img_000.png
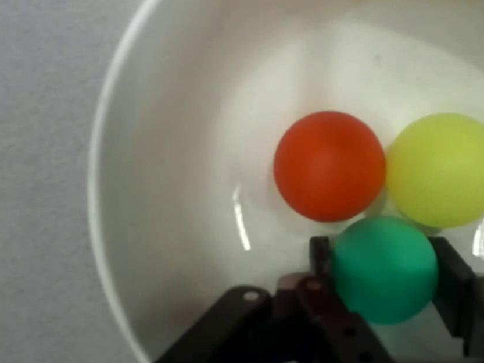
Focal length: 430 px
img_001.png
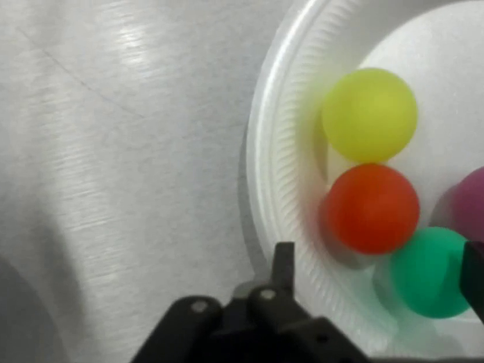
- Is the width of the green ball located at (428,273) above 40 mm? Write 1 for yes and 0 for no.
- 0
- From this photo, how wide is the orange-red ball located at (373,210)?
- roughly 38 mm
